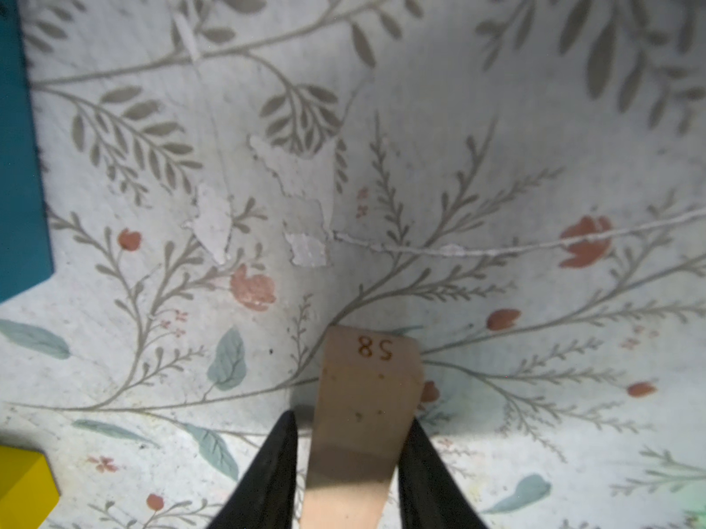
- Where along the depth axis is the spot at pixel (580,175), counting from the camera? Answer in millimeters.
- 64 millimeters
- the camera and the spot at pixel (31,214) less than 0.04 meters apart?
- no
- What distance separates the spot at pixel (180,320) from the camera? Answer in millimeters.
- 84 millimeters
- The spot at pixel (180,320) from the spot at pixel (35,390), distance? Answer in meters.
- 0.064 meters
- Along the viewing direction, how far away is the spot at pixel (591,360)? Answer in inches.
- 3.3 inches
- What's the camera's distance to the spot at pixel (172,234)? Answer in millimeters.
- 73 millimeters
